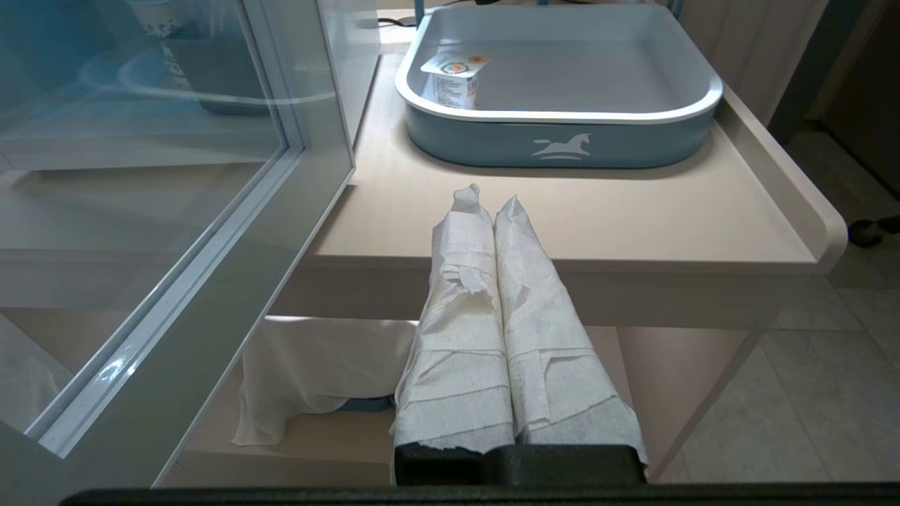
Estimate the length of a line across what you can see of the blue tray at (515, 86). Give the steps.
Actual size: about 34.0 cm
Edge pixels: (395, 86), (721, 86)
Size in the image = 721 - 395 = 326 px
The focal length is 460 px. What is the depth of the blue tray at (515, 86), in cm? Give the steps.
Distance from the camera = focal length * actual size / size in the image = 460 * 34.0 / 326 = 48.0 cm
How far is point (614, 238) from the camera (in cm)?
39.5
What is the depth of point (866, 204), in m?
1.763
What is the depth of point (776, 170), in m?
0.419
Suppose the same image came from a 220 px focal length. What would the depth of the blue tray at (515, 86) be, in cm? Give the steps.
Distance from the camera = focal length * actual size / size in the image = 220 * 34.0 / 326 = 22.9 cm
